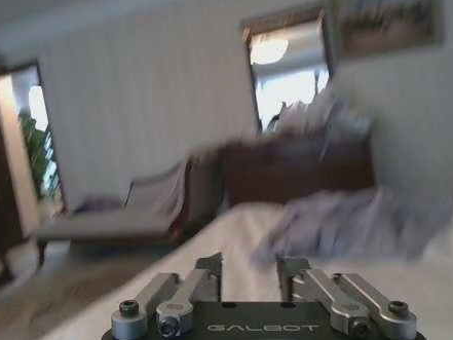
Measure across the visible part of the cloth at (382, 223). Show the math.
Real size ≈ 47.6 cm
Edge pixels: (279, 224), (447, 223)
Apparent size = √((447 − 279)² + (224 − 223)²) = 168 px
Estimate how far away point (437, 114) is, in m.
3.10
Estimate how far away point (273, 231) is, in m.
1.08
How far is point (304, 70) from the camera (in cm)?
336.6
